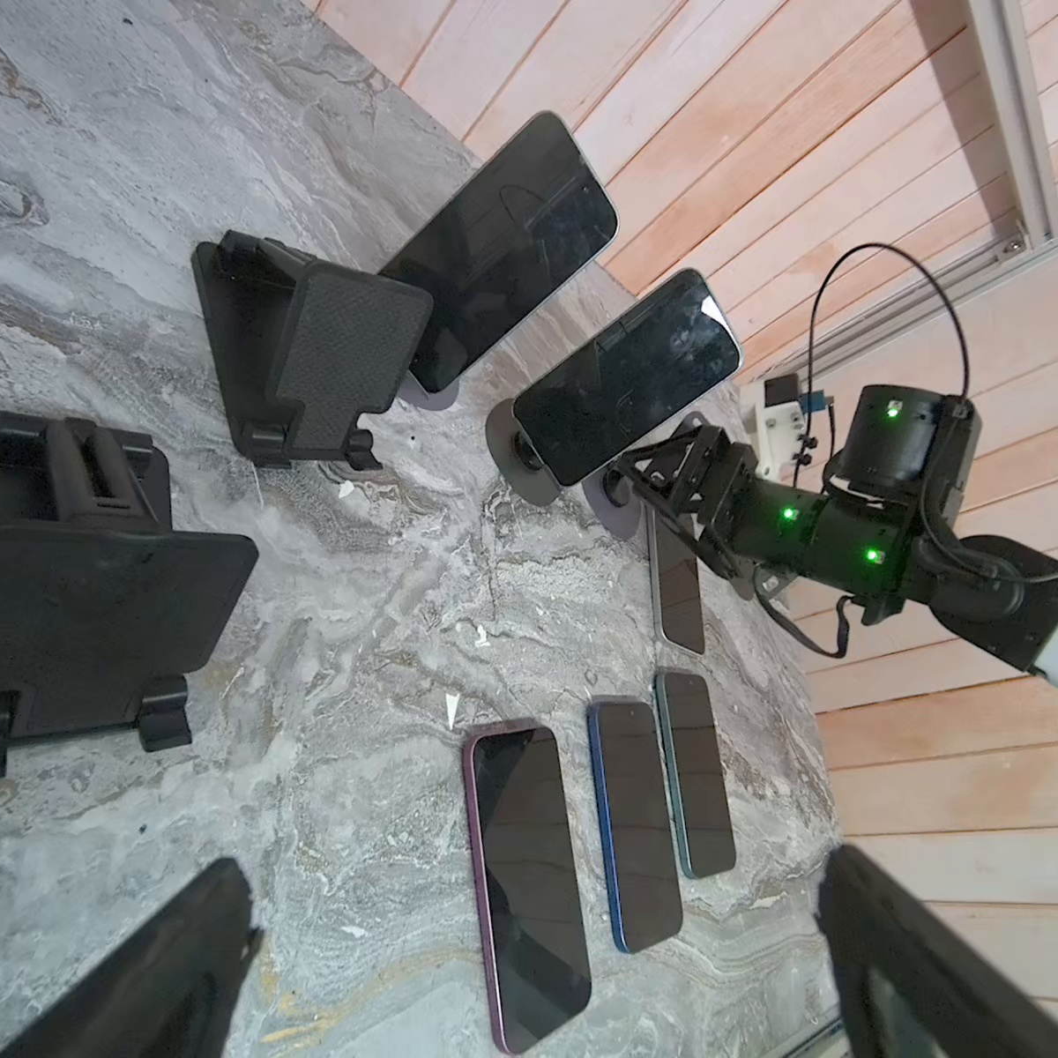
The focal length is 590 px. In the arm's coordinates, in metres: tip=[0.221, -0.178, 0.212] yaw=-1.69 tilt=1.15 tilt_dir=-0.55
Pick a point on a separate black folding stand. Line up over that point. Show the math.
Separate black folding stand: at (88, 600)
Where the gripper would land: (151, 901)
Offset right in the image ≈ -0.058 m
Offset up in the image ≈ 0.071 m
Image right, in the arm's axes = (cos(yaw), sin(yaw)) = (cos(-1.69), sin(-1.69)) = (-0.119, -0.993)
Image up, in the arm's axes = (-sin(yaw), cos(yaw)) = (0.993, -0.119)
Move = offset right × image right + offset up × image up = -0.058 × (-0.119, -0.993) + 0.071 × (0.993, -0.119) = (0.077, 0.049) m
New position = tip + move = (0.221, -0.178) + (0.077, 0.049) = (0.298, -0.129) m
Length of the move = √(0.077² + 0.049²) = 0.091 m
Lined up before moving (within 0.02 m)? 0.091 ≥ 0.02, so no
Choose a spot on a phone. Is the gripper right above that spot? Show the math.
Phone: at (535, 957)
Where the gripper would land: (151, 901)
Offset right in the image ≈ 0.197 m
Offset up in the image ≈ -0.026 m
Image right, in the arm's axes = (cos(yaw), sin(yaw)) = (cos(-1.69), sin(-1.69)) = (-0.119, -0.993)
Image up, in the arm's axes = (-sin(yaw), cos(yaw)) = (0.993, -0.119)
Move = offset right × image right + offset up × image up = 0.197 × (-0.119, -0.993) + (-0.026) × (0.993, -0.119) = (-0.049, -0.193) m
New position = tip + move = (0.221, -0.178) + (-0.049, -0.193) = (0.172, -0.371) m
Length of the move = √((-0.049)² + (-0.193)²) = 0.199 m
Lined up (within 0.02 m)? 0.199 ≥ 0.02, so no
